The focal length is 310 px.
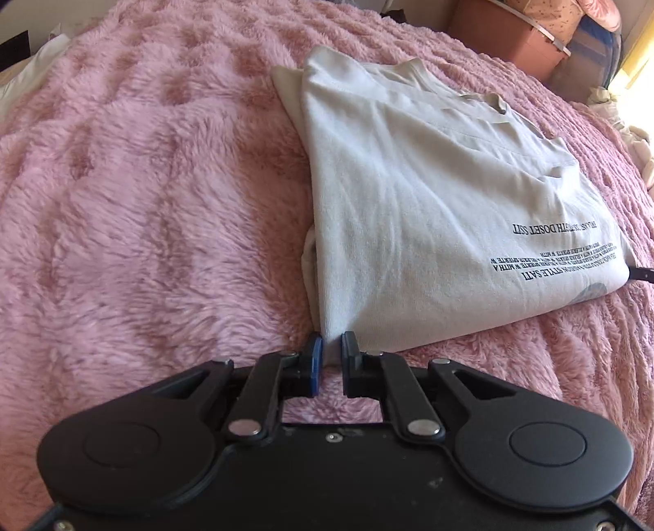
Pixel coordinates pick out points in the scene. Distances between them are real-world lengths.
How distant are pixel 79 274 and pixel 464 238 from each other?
22.4 cm

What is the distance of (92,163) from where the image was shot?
0.467 ft

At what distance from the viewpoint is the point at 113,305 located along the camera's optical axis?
4.61 inches

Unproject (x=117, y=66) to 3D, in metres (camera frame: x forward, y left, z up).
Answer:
(0.196, 0.219, 0.200)

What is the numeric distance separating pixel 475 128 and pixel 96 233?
14.13 inches

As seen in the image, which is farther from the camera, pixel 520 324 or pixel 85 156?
pixel 520 324

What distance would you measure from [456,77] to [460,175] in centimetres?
32.5

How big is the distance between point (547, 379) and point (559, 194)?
0.681ft

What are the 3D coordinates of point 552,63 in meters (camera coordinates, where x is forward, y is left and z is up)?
(1.009, -1.126, 1.057)

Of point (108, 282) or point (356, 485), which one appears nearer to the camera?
point (356, 485)

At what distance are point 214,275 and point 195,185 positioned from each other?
6.0 cm

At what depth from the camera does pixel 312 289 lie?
15.4 centimetres

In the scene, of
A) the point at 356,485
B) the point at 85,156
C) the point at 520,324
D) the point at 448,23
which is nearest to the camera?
the point at 356,485

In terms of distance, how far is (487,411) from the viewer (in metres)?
0.061

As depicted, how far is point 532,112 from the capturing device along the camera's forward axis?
1.569ft

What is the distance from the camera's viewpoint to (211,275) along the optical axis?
0.466ft

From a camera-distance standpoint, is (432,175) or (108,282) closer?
(108,282)

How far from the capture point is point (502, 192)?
22.2cm

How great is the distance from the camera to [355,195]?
0.173 m

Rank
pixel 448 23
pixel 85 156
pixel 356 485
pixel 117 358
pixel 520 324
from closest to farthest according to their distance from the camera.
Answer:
pixel 356 485
pixel 117 358
pixel 85 156
pixel 520 324
pixel 448 23

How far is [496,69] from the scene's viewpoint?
62.6 cm

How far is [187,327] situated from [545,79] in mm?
1896

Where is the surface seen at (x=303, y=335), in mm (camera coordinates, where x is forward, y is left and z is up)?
(145, 16, -33)
